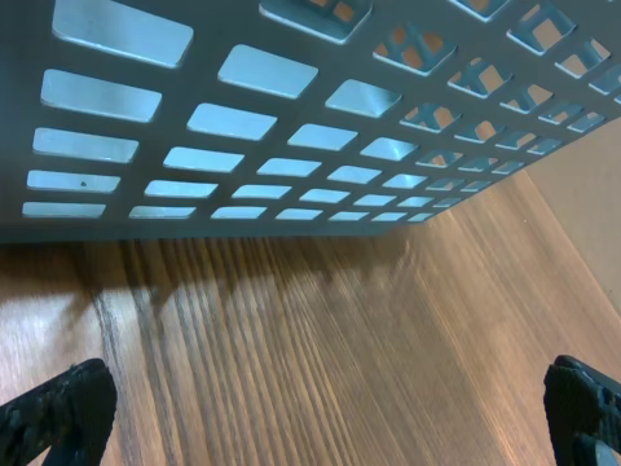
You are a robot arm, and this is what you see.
Give me the difference in range between the spot at (246, 356) and the spot at (207, 78), the first being farther. A rough figure will do. Say it as you would aloud.
one hundred seventeen millimetres
What is the distance between the camera and the spot at (368, 115)? A rough figure will do. Say it as you would aloud.
one hundred forty-seven millimetres
What depth does the camera see the spot at (62, 363) at? A rough figure will do. Say it as you would aloud.
one hundred eighty-three millimetres
How far does the spot at (474, 245) lie from the point of view of this shot? A rough figure will do. Say it as you would aloud.
four hundred twenty-four millimetres
From the camera, how far is the spot at (422, 184)? A rough figure will do. Say it as you would aloud.
two hundred twenty-nine millimetres
